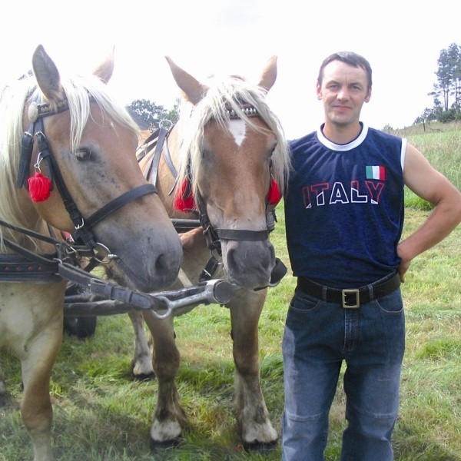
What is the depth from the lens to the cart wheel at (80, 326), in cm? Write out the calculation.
Opposite edges: (63, 327), (96, 327)
Actual size parallel to the image plane ≈ 30.0 cm
Apparent size = 96 − 63 = 33 px
Focal length ≈ 480 px
Distance from the camera = focal length × actual size ÷ apparent size = 480 × 30.0 ÷ 33 = 436.4 cm
